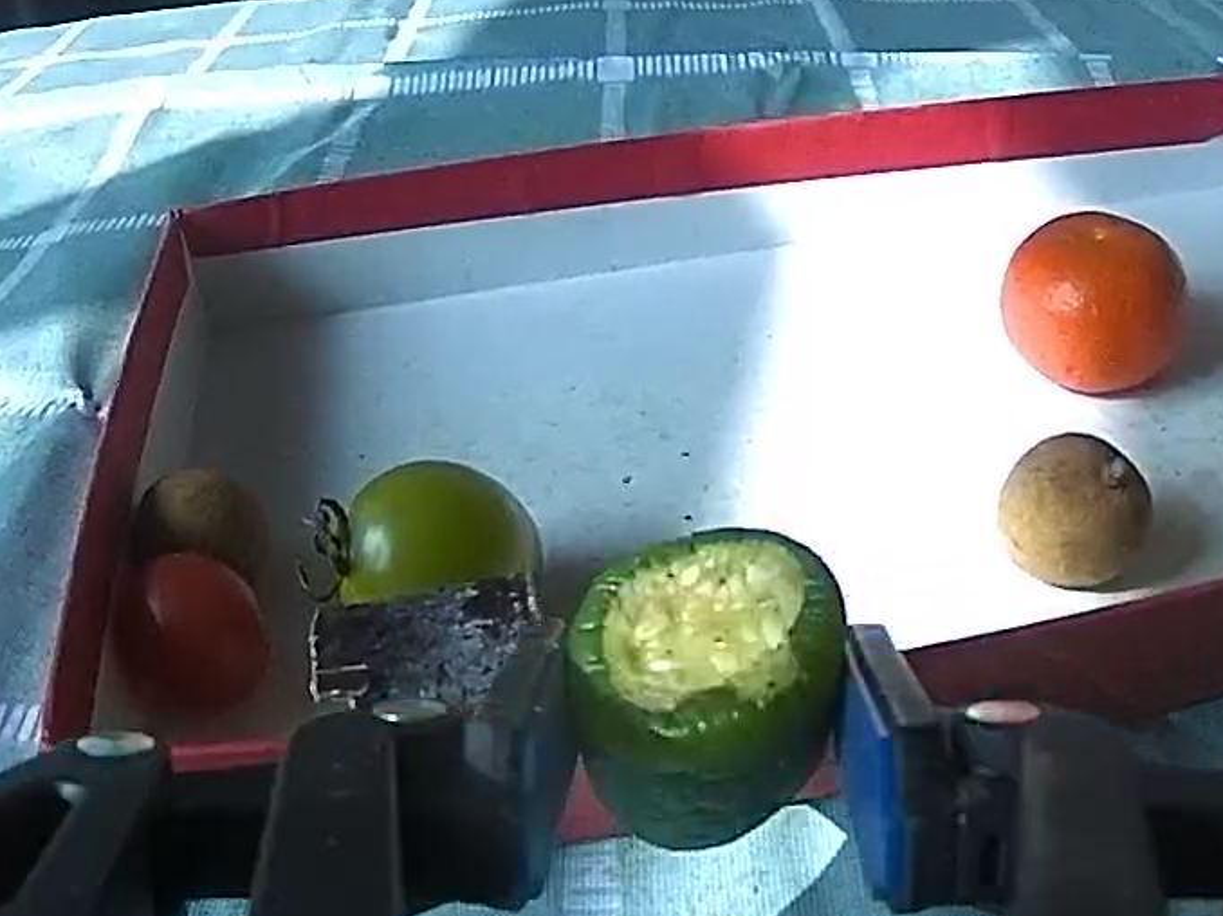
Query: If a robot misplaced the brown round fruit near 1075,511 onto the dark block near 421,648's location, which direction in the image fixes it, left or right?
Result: Right.
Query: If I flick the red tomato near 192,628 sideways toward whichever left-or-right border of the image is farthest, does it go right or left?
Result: Right.
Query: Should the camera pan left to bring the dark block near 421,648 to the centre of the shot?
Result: Yes.
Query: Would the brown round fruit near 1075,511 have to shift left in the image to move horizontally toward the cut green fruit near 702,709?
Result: Yes.
